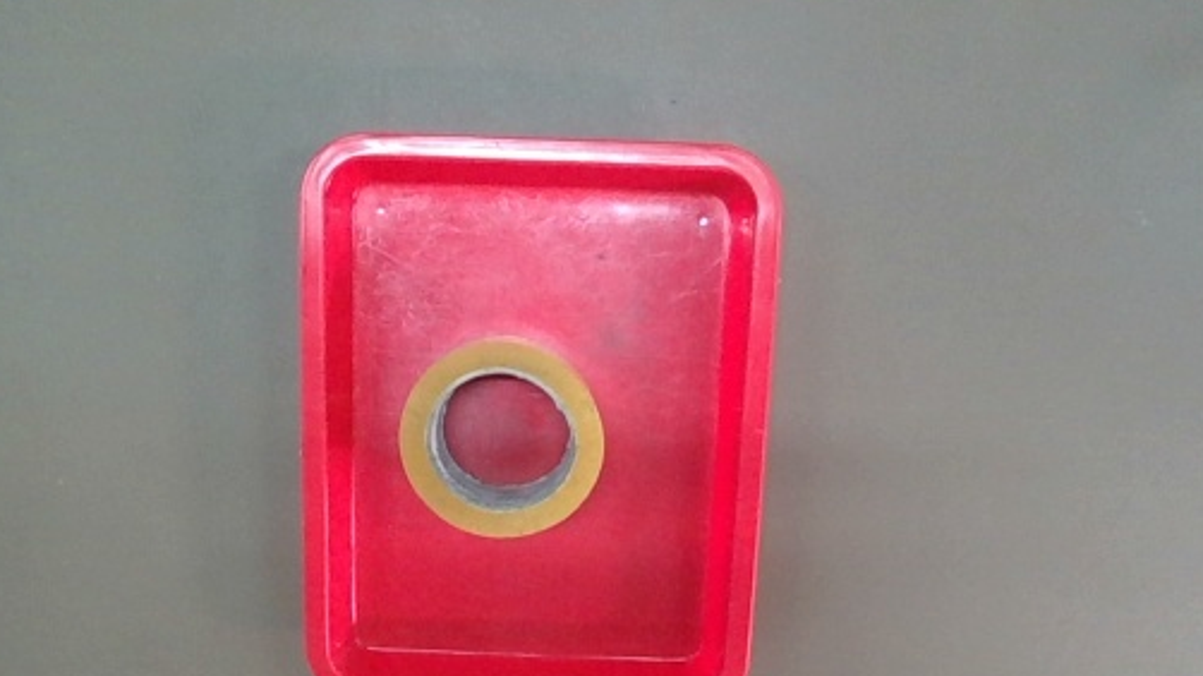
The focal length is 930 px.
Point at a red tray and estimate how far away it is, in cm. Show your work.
Pixel: (537, 317)
Opposite edges: (305, 417), (762, 432)
Span in the image = √((762 − 305)² + (432 − 417)²) = 457 px
True span ≈ 26.3 cm
Distance from the camera = focal length × true span / span in the image = 930 × 26.3 / 457 = 53.5 cm
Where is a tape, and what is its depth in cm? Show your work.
Pixel: (485, 509)
Opposite edges: (401, 438), (602, 438)
Span in the image = 602 − 401 = 201 px
True span ≈ 11.2 cm
Distance from the camera = focal length × true span / span in the image = 930 × 11.2 / 201 = 51.8 cm
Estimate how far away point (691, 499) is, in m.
0.56
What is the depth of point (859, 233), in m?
0.54
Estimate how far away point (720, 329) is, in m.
0.55
